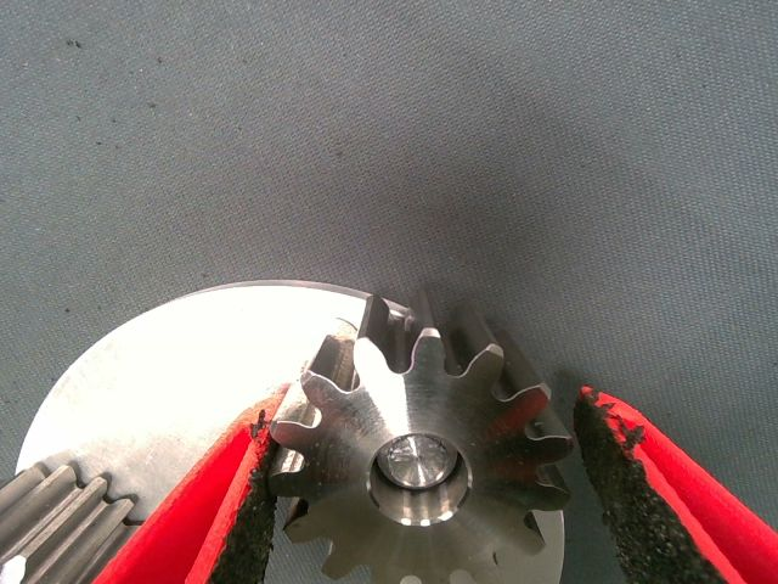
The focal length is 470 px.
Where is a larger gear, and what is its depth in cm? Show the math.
Pixel: (422, 481)
Edge pixels: (271, 432), (564, 453)
Apparent span = √((564 − 271)² + (453 − 432)²) = 294 px
True span ≈ 4.7 cm
Depth = focal length × true span / apparent span = 470 × 4.7 / 294 = 7.5 cm
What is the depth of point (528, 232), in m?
0.10
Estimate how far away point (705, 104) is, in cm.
9.9
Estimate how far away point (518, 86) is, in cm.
9.8
